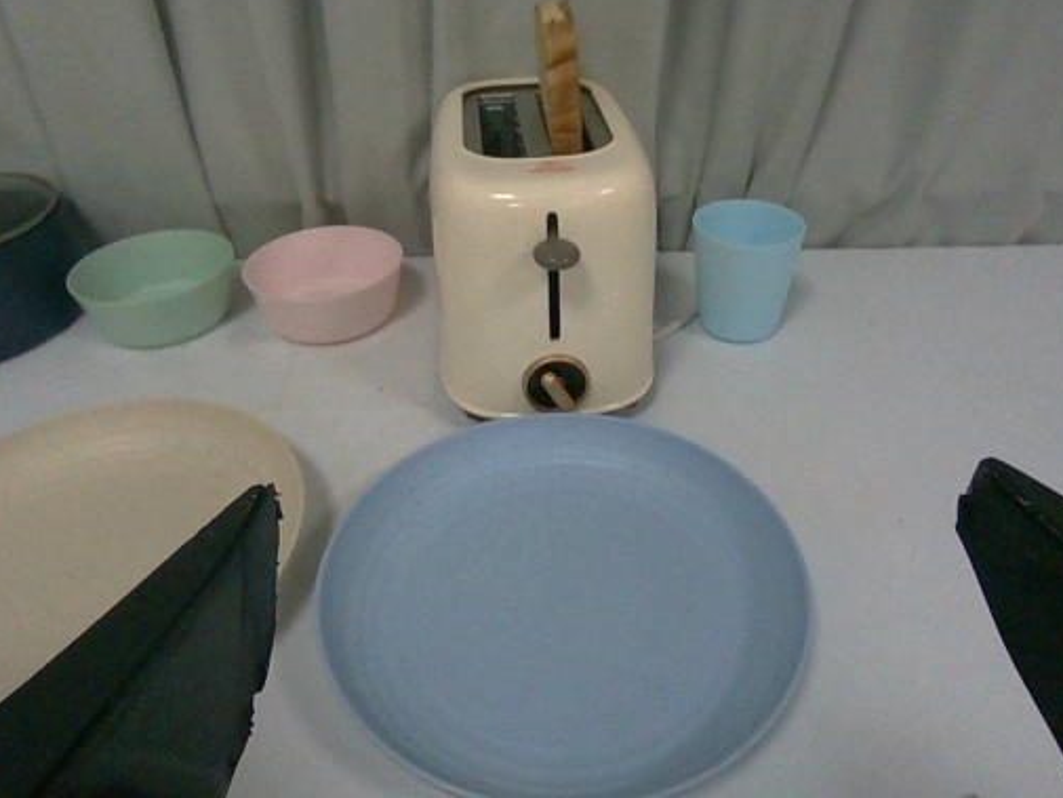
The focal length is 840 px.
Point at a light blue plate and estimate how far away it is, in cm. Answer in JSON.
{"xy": [563, 599], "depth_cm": 39.6}
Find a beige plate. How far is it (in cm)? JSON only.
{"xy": [5, 550], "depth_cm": 43.1}
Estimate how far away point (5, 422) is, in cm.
53.2
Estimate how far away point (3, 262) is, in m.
0.567
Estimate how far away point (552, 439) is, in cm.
47.3
